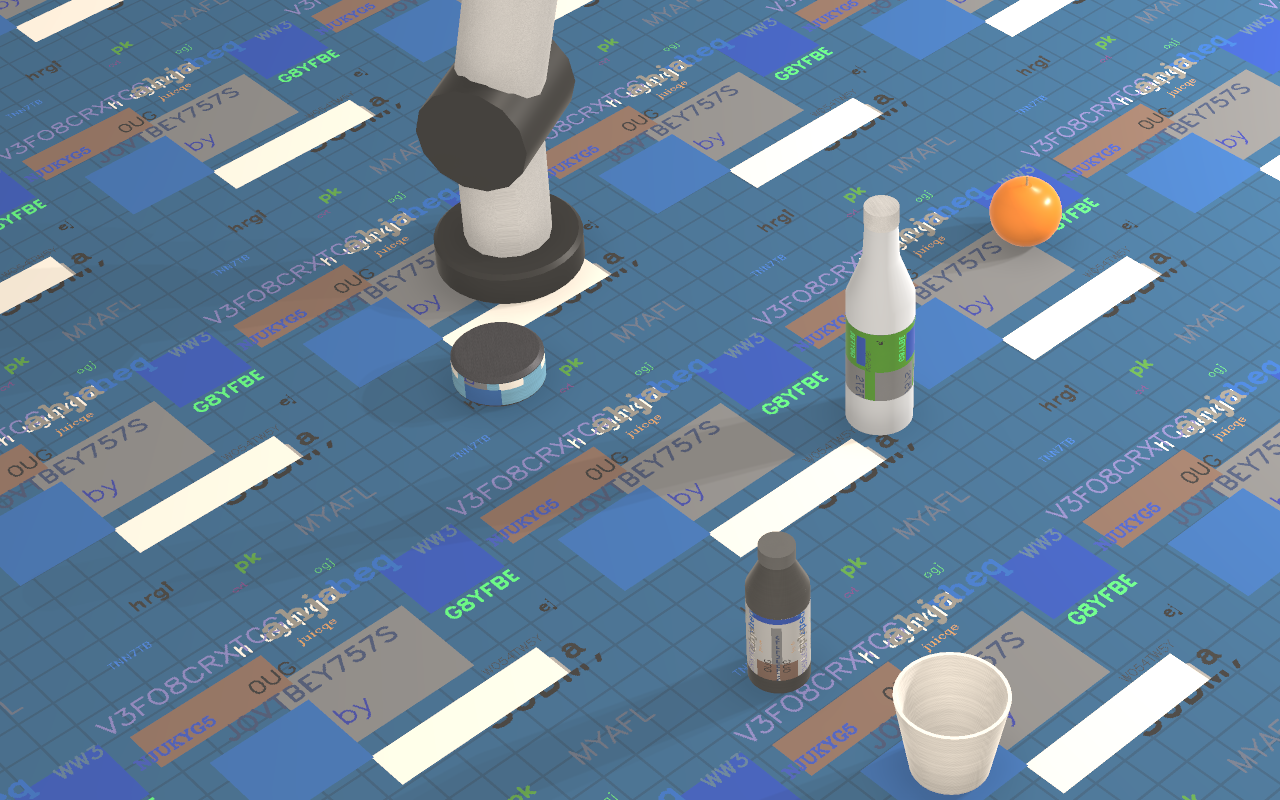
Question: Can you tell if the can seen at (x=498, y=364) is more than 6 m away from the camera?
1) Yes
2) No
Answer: 2

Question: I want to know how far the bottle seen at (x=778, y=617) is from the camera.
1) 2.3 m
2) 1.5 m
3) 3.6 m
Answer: 1

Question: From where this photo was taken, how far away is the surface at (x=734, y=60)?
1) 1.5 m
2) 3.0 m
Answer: 2

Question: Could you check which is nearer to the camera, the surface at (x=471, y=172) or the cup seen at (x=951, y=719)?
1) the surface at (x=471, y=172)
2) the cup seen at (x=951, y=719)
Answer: 2

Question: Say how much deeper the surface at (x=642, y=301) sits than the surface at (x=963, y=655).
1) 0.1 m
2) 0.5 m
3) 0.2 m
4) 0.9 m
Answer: 2

